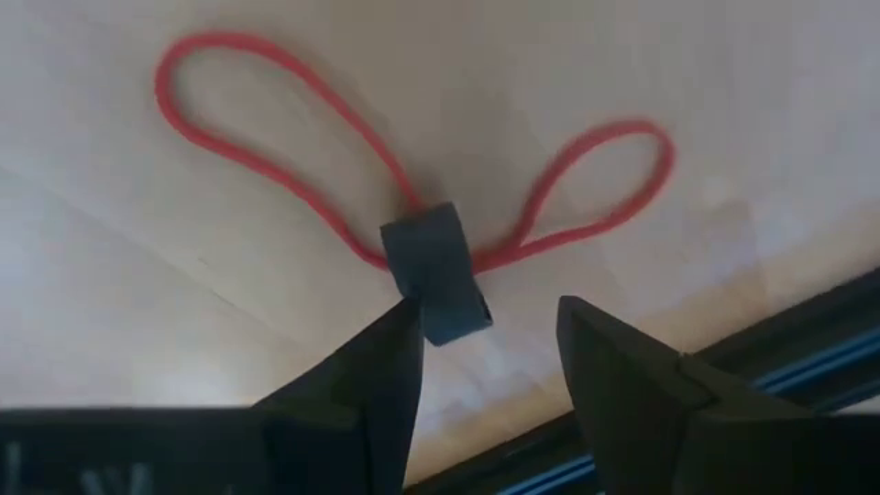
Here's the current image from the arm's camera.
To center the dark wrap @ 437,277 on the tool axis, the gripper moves 0.4 inches to the left and 0.4 inches up.
